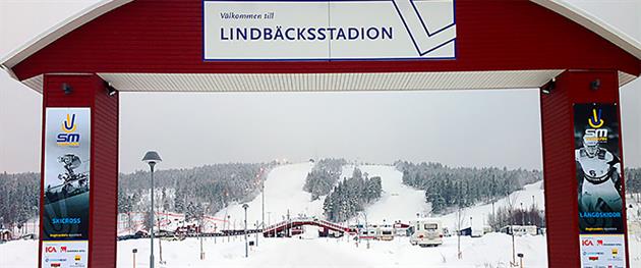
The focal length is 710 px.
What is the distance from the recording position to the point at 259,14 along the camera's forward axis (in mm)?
10938

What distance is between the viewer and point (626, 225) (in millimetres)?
10719

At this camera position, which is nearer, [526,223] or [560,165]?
[560,165]

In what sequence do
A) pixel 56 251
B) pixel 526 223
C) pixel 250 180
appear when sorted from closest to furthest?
pixel 56 251 < pixel 526 223 < pixel 250 180

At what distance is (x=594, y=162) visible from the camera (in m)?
10.9

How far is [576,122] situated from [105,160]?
752 cm

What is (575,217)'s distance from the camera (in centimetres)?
1073

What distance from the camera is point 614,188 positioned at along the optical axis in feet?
35.7

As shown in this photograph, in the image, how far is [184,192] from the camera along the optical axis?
2122 inches

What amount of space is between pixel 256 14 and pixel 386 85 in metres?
2.61

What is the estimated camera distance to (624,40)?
10648 millimetres

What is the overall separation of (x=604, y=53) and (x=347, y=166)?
218ft

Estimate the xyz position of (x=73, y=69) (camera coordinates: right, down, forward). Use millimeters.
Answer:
(-3722, -967, 10711)

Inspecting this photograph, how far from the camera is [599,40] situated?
35.9ft

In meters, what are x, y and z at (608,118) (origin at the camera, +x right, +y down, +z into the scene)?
(4.44, -0.24, 10.94)

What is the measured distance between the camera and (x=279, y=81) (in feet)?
37.9

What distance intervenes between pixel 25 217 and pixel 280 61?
27.1m

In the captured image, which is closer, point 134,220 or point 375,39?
point 375,39

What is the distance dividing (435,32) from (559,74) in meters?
2.20

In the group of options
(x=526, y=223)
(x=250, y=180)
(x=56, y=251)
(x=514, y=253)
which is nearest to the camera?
(x=56, y=251)

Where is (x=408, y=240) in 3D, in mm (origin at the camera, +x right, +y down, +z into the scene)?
(4281, 5196, 34531)

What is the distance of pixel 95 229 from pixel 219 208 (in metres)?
49.8
